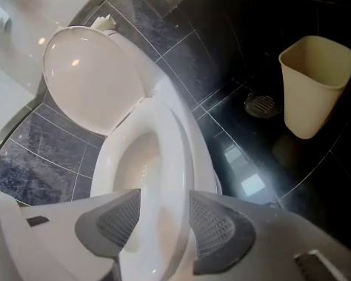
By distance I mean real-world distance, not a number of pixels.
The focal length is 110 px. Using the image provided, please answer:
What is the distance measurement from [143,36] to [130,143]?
51.8cm

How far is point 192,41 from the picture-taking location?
0.481m

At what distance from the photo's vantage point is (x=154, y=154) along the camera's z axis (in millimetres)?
426

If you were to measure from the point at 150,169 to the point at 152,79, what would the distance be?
0.355m

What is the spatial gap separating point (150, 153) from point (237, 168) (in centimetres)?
38.6

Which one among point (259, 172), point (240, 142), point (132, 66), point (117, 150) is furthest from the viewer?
point (240, 142)

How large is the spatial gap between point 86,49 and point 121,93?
20.0cm

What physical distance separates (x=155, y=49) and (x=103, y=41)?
305 millimetres

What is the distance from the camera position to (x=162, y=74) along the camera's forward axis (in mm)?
419

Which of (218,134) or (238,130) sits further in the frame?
(218,134)

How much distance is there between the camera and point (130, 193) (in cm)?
9.2

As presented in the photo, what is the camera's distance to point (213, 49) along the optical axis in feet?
1.754

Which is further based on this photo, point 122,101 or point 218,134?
point 218,134

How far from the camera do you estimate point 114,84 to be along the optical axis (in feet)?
1.065

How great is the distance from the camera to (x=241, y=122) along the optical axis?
546 mm

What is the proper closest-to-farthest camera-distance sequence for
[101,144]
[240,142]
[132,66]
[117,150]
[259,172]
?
[132,66]
[117,150]
[259,172]
[240,142]
[101,144]

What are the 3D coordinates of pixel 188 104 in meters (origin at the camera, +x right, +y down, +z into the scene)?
(0.099, -0.255, 0.765)

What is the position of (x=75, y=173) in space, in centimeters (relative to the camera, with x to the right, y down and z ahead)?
(-52.6, 18.5, 45.3)

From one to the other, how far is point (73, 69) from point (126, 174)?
1.439 feet

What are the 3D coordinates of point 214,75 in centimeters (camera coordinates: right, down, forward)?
(26.9, -42.3, 66.1)

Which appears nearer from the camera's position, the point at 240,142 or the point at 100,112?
the point at 100,112

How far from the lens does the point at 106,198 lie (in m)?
0.072

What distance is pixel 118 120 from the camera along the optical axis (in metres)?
0.400
